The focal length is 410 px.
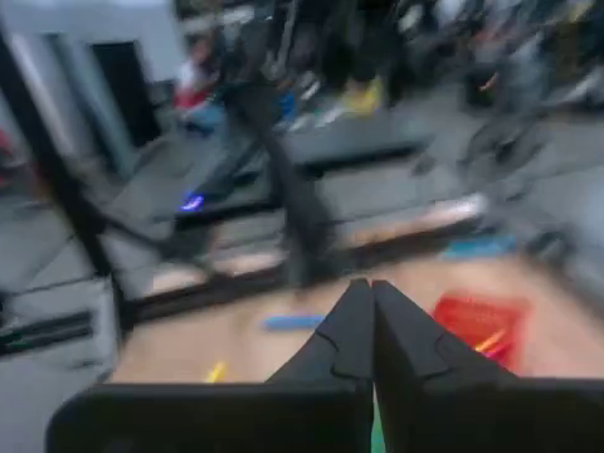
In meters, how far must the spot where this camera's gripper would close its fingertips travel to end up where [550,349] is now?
0.533

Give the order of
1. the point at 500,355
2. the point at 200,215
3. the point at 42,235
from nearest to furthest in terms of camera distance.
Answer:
the point at 500,355 < the point at 200,215 < the point at 42,235

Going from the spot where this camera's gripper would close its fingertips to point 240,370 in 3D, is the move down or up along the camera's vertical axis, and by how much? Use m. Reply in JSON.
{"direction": "down", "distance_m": 0.193}

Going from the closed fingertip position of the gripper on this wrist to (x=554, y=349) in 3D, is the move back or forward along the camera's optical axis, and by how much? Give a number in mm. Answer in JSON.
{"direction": "forward", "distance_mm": 405}

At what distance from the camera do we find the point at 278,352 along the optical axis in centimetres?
62.1

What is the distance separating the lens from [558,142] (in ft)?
11.947

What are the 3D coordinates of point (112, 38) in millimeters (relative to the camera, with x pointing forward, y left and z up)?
(4199, 1885, 1882)

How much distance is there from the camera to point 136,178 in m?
4.911

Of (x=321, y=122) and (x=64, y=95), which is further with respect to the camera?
(x=64, y=95)

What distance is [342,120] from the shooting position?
1.324m

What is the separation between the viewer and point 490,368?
6.0 centimetres

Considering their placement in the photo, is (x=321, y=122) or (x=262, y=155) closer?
(x=262, y=155)

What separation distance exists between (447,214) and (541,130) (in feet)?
13.133

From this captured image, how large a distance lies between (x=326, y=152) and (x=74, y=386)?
2.313 ft

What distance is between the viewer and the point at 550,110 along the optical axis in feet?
14.424

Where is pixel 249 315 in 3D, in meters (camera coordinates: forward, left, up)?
(0.722, 0.090, -0.156)

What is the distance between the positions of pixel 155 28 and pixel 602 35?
193.28 inches

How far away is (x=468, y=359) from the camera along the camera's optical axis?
0.062m

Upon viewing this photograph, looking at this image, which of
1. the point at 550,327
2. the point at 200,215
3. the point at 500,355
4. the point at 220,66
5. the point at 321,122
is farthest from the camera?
the point at 321,122

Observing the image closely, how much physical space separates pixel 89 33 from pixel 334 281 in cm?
450.5

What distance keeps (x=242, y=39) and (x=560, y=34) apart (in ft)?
15.928

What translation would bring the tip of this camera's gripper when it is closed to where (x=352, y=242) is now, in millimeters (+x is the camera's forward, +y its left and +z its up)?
(742, -90, -14)

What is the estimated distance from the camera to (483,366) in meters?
0.060

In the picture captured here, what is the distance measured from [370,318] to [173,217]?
42.92 inches

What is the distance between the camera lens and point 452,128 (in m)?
4.525

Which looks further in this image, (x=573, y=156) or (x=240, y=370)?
(x=573, y=156)

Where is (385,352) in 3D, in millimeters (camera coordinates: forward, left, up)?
(80, -17, -25)
